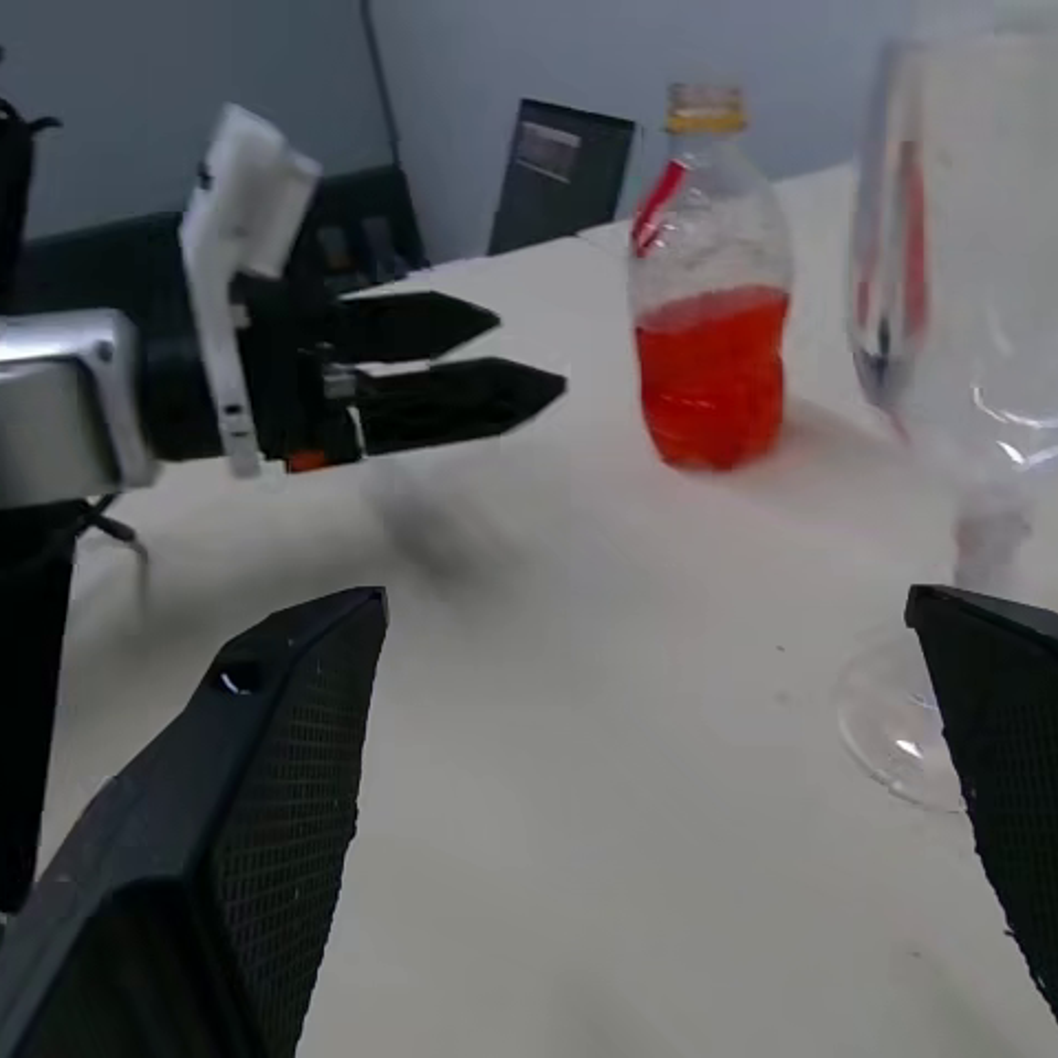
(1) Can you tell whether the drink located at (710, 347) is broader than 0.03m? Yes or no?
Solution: Yes.
